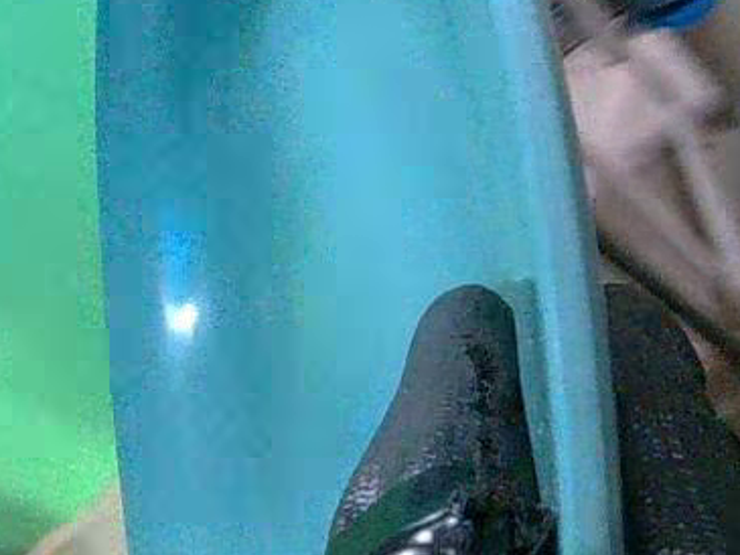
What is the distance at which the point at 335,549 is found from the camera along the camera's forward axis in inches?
2.78

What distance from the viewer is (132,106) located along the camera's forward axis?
0.205 metres

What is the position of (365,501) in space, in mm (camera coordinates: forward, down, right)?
(71, 19, 0)

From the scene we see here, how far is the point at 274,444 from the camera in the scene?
0.625 ft

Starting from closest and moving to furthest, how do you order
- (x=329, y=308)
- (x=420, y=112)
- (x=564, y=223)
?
1. (x=564, y=223)
2. (x=420, y=112)
3. (x=329, y=308)

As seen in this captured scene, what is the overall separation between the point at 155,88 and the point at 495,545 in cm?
16.3

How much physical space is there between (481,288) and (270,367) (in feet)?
0.356

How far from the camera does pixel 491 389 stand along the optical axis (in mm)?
74

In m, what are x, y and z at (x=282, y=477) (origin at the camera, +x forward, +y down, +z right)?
(0.188, 0.044, -0.019)

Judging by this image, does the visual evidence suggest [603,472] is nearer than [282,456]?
Yes

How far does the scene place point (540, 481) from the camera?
0.065 meters

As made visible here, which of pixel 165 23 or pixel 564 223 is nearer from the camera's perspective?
pixel 564 223

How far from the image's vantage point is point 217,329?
0.688 ft

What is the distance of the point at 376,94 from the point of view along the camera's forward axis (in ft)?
0.417

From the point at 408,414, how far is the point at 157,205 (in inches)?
6.02

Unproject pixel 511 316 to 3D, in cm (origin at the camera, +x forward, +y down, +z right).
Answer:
(8.6, 0.4, 1.5)

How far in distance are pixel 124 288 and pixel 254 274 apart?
0.156ft

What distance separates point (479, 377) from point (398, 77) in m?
0.058

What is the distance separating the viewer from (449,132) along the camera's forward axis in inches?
4.25

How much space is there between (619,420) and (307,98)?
99 mm

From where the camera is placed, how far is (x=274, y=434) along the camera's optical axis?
19.0 centimetres

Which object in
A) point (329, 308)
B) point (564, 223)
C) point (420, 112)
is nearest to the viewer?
point (564, 223)
